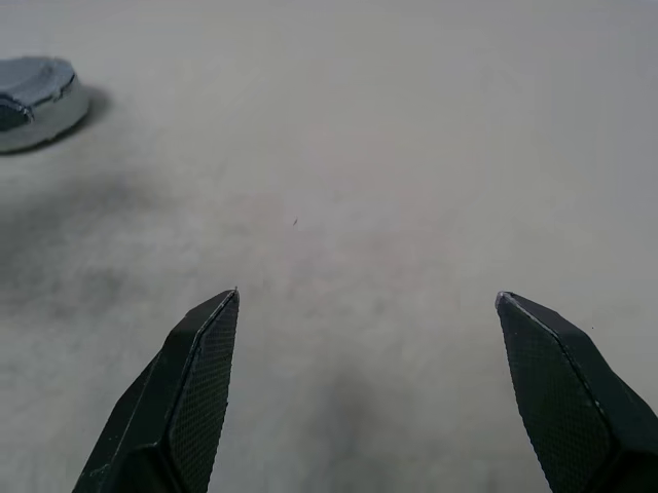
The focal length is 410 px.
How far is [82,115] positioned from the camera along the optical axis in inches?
12.08

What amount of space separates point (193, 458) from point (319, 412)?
3.72 inches

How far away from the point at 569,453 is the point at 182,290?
176 millimetres

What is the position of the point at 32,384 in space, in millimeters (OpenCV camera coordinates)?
(-123, 59, 168)

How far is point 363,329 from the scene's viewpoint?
185 millimetres

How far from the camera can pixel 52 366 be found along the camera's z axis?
0.174 meters

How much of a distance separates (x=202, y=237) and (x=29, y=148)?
0.172m

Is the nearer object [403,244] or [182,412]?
[182,412]

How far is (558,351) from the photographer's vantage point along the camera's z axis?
0.245 ft

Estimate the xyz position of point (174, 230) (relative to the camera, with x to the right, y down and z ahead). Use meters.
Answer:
(-0.087, -0.009, 0.233)

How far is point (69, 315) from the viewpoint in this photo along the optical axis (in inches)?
7.58

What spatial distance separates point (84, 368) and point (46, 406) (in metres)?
0.019

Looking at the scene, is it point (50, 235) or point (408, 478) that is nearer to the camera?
point (408, 478)

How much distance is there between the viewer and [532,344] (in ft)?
0.278

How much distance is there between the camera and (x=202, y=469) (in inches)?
2.84

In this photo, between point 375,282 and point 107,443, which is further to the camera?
point 375,282

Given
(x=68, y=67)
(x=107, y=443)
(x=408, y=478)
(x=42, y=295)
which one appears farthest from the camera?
(x=68, y=67)

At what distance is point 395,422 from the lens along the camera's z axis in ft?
0.507

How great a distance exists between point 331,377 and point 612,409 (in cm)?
11.6

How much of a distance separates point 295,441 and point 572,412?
0.104 meters

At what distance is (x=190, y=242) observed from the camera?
22.7 cm

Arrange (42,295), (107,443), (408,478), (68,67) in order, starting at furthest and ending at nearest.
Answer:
1. (68,67)
2. (42,295)
3. (408,478)
4. (107,443)

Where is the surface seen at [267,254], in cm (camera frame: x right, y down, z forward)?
(-3.1, 0.5, 21.9)
